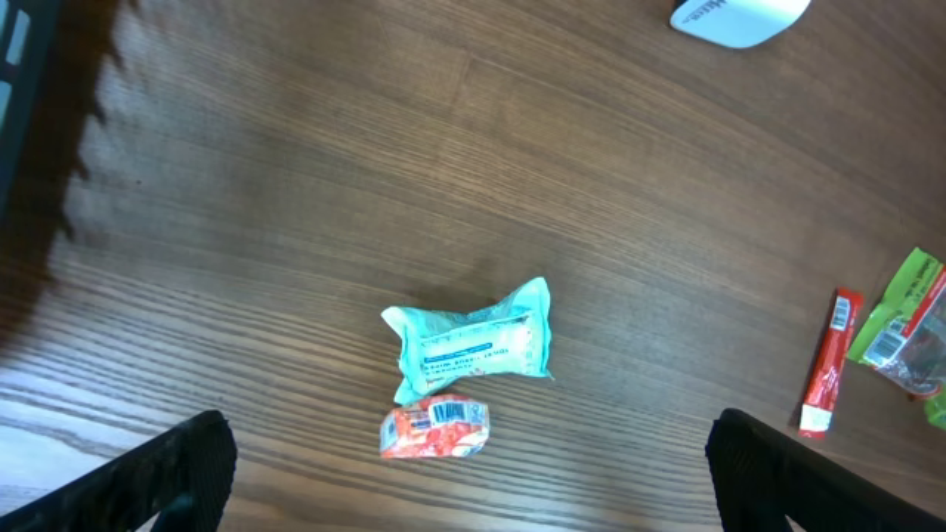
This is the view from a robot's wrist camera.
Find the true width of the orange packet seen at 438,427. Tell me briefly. Something like 1.6 inches.
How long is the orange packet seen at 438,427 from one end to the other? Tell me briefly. Probably 2.9 inches.
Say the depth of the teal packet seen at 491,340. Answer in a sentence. The camera is 13.2 inches from the teal packet seen at 491,340.
